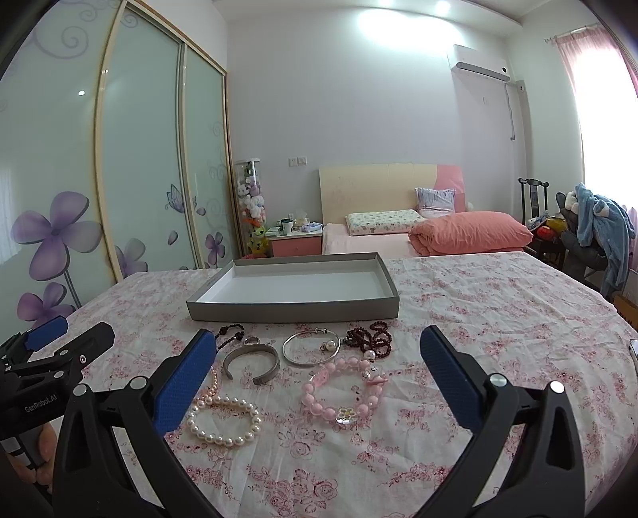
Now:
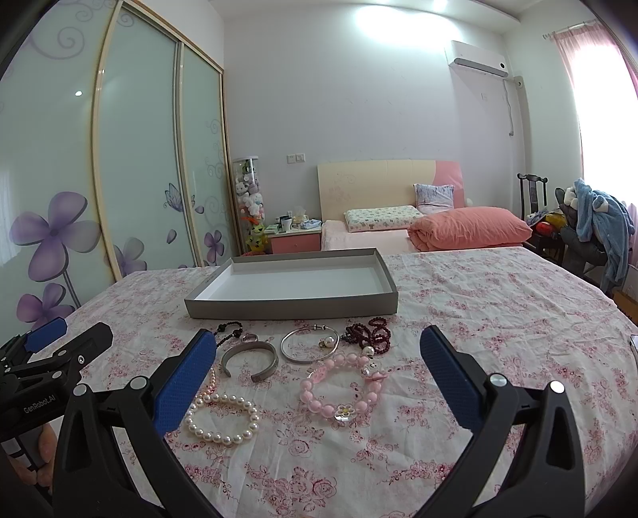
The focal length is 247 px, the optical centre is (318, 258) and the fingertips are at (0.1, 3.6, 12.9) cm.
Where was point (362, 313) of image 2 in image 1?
[363, 317]
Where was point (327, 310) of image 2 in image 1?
[328, 313]
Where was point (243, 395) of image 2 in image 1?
[244, 398]
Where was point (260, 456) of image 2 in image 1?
[261, 458]
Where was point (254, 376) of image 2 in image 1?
[256, 379]
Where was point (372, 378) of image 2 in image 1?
[373, 382]
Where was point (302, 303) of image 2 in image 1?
[304, 306]
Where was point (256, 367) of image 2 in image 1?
[258, 370]
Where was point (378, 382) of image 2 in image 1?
[379, 386]
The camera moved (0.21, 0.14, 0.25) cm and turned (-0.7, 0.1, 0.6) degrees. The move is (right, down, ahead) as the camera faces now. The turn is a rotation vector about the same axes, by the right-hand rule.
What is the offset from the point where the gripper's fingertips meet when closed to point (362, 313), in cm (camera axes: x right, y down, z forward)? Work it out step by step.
Same point in image 1: (363, 317)
Lens distortion: small
Without the rotation = (363, 317) rotated by (0.7, -0.1, -0.6) degrees = (363, 313)
Shift in x = 363 - 362 = 1 px, too small to triangulate
Depth by eye ≈ 33.1 cm
Right of the camera ≈ 6.1 cm
Down from the camera ≈ 7.5 cm
Offset = (right, down, depth) - fingertips = (6.1, 7.5, 33.1) - (0.1, 3.6, 12.9) = (6.0, 3.9, 20.2) cm
Would closing now pinch that exact spot? no
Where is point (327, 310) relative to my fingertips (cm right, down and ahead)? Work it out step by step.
Same point in image 1: (328, 313)
Lens distortion: small
Without the rotation = (328, 313) rotated by (0.7, -0.1, -0.6) degrees = (328, 310)
Shift in x = 328 - 327 = 1 px, too small to triangulate
Depth by eye ≈ 33.2 cm
Right of the camera = (x - centre x) × depth / focal length = (327 - 318) × 33.2 / 247 = 1.2 cm
Down from the camera = (y - centre y) × depth / focal length = (310 - 258) × 33.2 / 247 = 7.0 cm
Offset = (right, down, depth) - fingertips = (1.2, 7.0, 33.2) - (0.1, 3.6, 12.9) = (1.1, 3.4, 20.3) cm
Would closing now pinch that exact spot? no
